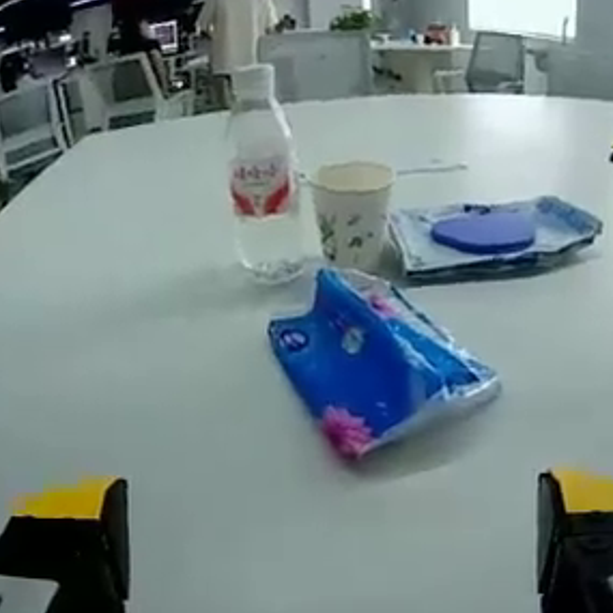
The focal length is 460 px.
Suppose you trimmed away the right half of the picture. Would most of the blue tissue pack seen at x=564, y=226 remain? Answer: no
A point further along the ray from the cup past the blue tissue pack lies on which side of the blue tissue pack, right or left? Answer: right
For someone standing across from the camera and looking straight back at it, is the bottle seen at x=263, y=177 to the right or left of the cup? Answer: right
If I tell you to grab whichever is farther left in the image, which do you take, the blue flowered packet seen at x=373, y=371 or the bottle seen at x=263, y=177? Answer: the bottle
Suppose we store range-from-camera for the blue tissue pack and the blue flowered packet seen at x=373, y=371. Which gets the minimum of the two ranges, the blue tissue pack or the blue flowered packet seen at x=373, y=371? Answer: the blue flowered packet
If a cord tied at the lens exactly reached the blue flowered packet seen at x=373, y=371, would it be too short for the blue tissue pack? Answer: yes
